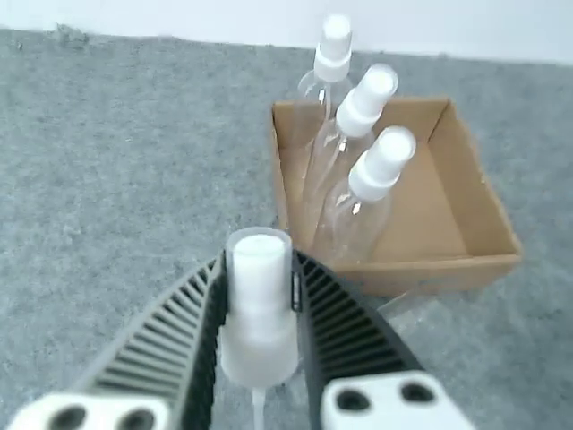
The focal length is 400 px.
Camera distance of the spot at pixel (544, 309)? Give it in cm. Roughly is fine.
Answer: 36 centimeters.
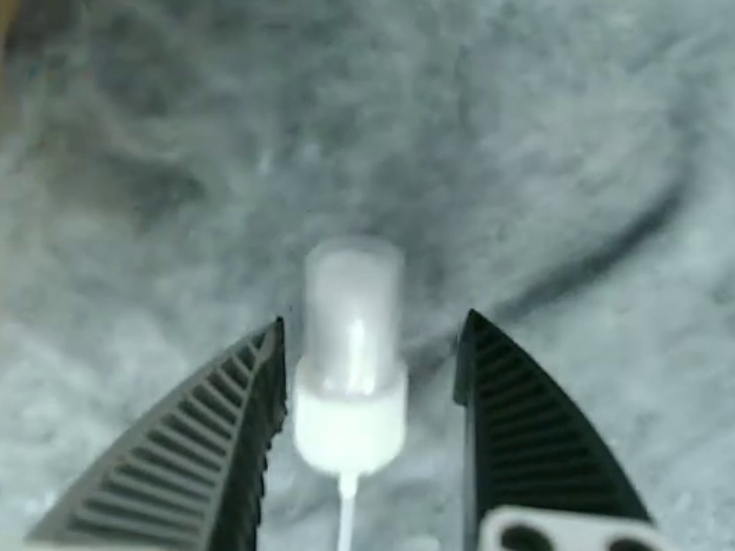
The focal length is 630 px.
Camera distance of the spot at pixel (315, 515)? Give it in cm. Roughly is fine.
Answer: 17 centimeters.
